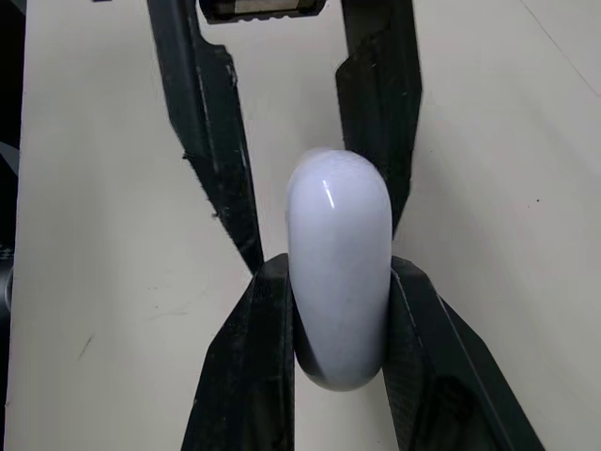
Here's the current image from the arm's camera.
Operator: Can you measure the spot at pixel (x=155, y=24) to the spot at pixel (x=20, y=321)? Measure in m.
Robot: About 0.189 metres apart.
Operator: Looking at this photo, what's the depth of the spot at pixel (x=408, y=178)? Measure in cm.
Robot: 9.0 centimetres, roughly.
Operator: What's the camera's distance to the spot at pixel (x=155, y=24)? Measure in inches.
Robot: Depth: 3.1 inches.
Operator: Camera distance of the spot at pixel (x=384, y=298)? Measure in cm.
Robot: It's 7.2 centimetres away.
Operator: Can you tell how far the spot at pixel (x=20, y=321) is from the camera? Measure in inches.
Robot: It's roughly 7.5 inches from the lens.
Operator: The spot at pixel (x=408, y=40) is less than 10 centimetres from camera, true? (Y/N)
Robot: Y
